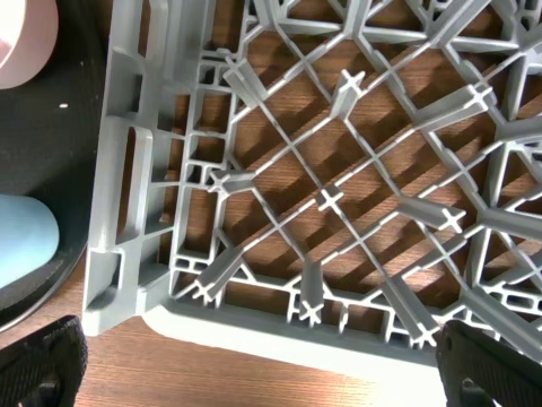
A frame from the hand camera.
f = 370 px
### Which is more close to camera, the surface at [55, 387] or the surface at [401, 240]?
surface at [55, 387]

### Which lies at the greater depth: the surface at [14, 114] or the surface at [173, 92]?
surface at [14, 114]

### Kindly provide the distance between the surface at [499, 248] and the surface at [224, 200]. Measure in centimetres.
18.4

